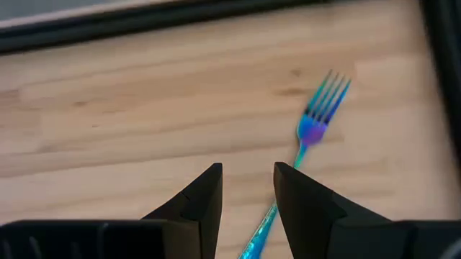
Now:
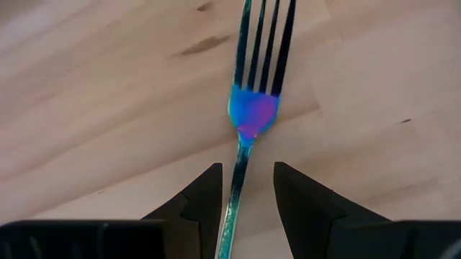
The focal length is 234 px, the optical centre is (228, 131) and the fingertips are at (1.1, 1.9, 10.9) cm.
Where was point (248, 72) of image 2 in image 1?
[313, 111]
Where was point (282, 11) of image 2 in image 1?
[342, 86]
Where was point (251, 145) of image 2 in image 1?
[305, 150]
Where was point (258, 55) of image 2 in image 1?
[322, 104]
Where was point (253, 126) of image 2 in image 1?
[309, 141]
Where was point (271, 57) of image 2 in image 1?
[328, 106]
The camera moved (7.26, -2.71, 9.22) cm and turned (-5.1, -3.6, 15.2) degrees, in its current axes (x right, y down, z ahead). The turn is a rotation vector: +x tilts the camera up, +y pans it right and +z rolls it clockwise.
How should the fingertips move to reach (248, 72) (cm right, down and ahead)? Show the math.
In image 1: (313, 111)
Lens distortion: small
Without the rotation = (313, 111) rotated by (5.1, 3.6, -15.2) degrees = (320, 65)
Disparity in x = 320 - 248 = 72 px
Pixels from centre = 320 - 228 = 92 px
Depth = (focal length * move right - pixels from centre * move ahead) / disparity = (234 * 7.26 - 92 * 9.22) / 72 = (1698.84 - 848.24) / 72 = 850.6 / 72 = 11.8 cm
Right of the camera = (x - centre x) * depth / focal length = (248 - 228) * 11.8 / 234 = 1.0 cm
Down from the camera = (y - centre y) * depth / focal length = (72 - 131) * 11.8 / 234 = -3.0 cm
Offset = (right, down, depth) - fingertips = (1.0, -3.0, 11.8) - (1.1, 1.9, 10.9) = (-0.1, -4.9, 0.9) cm
Would closing now pinch that exact spot? no
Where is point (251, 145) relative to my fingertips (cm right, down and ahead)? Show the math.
In image 1: (305, 150)
Lens distortion: small
Without the rotation = (305, 150) rotated by (5.1, 3.6, -15.2) degrees = (321, 106)
Disparity in x = 321 - 251 = 70 px
Pixels from centre = 321 - 228 = 93 px
Depth = (focal length * move right - pixels from centre * move ahead) / disparity = (234 * 7.26 - 93 * 9.22) / 70 = (1698.84 - 857.46) / 70 = 841.38 / 70 = 12.0 cm
Right of the camera = (x - centre x) * depth / focal length = (251 - 228) * 12.0 / 234 = 1.2 cm
Down from the camera = (y - centre y) * depth / focal length = (145 - 131) * 12.0 / 234 = 0.7 cm
Offset = (right, down, depth) - fingertips = (1.2, 0.7, 12.0) - (1.1, 1.9, 10.9) = (0.1, -1.2, 1.1) cm
Would closing now pinch that exact spot? maybe
